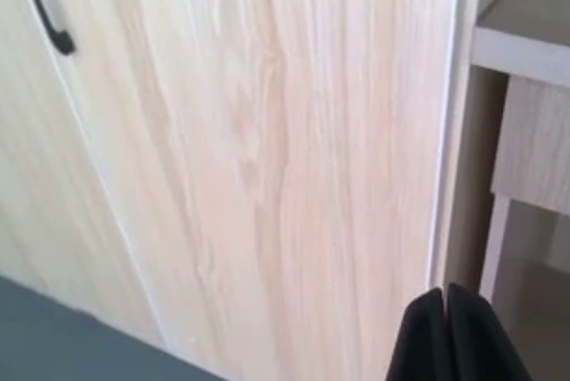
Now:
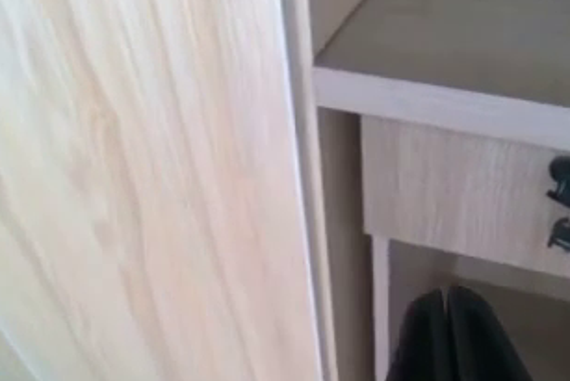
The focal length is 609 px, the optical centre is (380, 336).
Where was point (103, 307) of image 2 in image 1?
[232, 243]
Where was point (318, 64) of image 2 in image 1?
[480, 23]
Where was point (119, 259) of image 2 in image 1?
[258, 197]
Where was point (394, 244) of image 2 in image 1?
[515, 204]
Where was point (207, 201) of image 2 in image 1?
[351, 147]
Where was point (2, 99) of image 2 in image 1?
[188, 39]
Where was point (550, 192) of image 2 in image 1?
out of view
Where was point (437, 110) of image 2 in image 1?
out of view
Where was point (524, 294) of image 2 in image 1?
out of view
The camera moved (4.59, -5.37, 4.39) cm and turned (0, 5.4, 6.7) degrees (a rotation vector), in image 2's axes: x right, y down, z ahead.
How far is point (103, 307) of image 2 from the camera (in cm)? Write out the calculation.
Same point in image 1: (232, 243)
Lens distortion: small
With the camera's turn undone = (232, 243) rotated by (0, -5.4, -6.7) degrees = (159, 262)
Shift in x = 159 - 103 = 56 px
Pixels from centre = 159 - 380 = -221 px
Depth = (focal length · move right - pixels from centre · move ahead) / shift = (609 · 4.59 - (-221) · 4.39) / 56 = (2795.31 - (-970.19)) / 56 = 3765.5 / 56 = 67.2 cm
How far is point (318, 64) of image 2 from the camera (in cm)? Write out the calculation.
Same point in image 1: (480, 23)
Lens distortion: small
With the camera's turn undone = (480, 23) rotated by (0, -5.4, -6.7) degrees = (385, 19)
Shift in x = 385 - 318 = 67 px
Pixels from centre = 385 - 380 = 5 px
Depth = (focal length · move right - pixels from centre · move ahead) / shift = (609 · 4.59 - 5 · 4.39) / 67 = (2795.31 - 21.95) / 67 = 2773.36 / 67 = 41.4 cm
